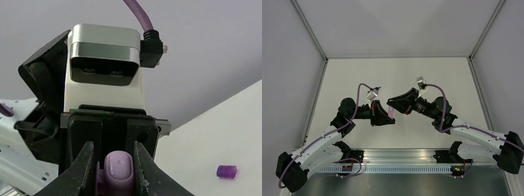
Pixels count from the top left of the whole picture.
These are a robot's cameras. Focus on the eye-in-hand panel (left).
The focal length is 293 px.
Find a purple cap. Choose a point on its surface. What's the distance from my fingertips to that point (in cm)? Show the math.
Where the fingertips would meet: at (115, 151), depth: about 14.9 cm
Purple cap: at (226, 171), depth: about 53.7 cm
Ahead = object depth - fingertip depth = 53.7 - 14.9 = 38.8 cm
Right of the fingertips: about 20.1 cm
Down from the fingertips: about 9.3 cm
Straight-line distance = sqrt(ahead^2 + right^2 + down^2) = sqrt(38.8^2 + 20.1^2 + 9.3^2) = 44.7 cm
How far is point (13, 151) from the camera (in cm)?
48.3
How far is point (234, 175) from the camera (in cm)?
53.2
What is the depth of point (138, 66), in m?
0.177
